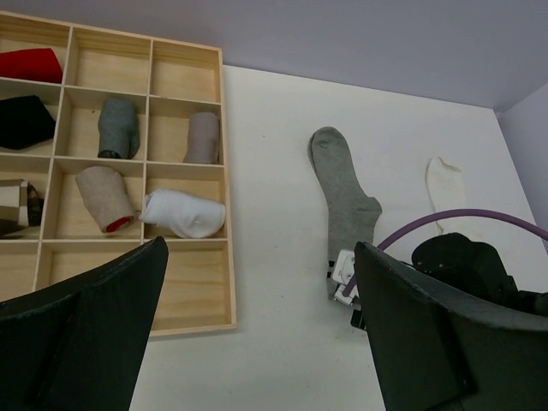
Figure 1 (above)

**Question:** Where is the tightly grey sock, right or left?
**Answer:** Left

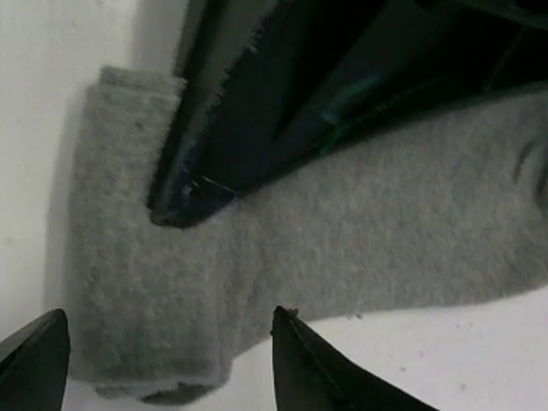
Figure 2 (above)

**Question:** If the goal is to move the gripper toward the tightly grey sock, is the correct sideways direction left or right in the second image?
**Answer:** Right

